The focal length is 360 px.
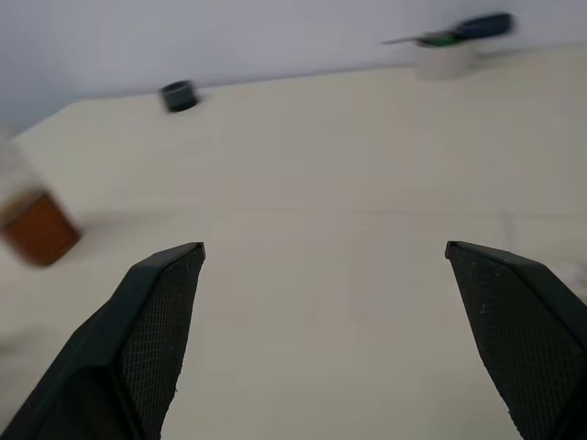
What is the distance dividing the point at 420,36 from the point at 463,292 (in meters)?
0.552

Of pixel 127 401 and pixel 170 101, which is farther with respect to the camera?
pixel 170 101

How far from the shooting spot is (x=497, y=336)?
0.078m

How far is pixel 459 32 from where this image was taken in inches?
19.82

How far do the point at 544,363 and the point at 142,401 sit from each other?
0.072m

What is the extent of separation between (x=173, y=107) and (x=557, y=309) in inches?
25.48

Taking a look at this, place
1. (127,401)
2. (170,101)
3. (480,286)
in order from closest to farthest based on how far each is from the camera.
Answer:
1. (127,401)
2. (480,286)
3. (170,101)

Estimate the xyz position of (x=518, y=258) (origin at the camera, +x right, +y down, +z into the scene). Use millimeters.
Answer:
(51, 9, 79)

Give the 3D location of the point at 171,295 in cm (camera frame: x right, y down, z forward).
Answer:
(-2.5, 1.6, 7.7)

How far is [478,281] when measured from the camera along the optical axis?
8.6cm

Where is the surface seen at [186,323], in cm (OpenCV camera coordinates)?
(-2.5, 2.5, 8.6)

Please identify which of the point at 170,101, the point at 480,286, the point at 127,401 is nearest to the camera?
the point at 127,401

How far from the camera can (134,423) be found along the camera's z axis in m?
0.061

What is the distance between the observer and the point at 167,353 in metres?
0.073

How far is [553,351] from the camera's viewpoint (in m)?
0.062

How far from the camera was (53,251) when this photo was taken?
0.358 m

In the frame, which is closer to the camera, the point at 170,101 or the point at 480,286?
the point at 480,286

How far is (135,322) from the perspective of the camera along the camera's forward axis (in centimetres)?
6.1

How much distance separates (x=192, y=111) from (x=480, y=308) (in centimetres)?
60.4

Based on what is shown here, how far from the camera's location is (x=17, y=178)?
0.325 meters

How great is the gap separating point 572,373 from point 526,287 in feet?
0.052

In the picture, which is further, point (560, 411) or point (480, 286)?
point (480, 286)
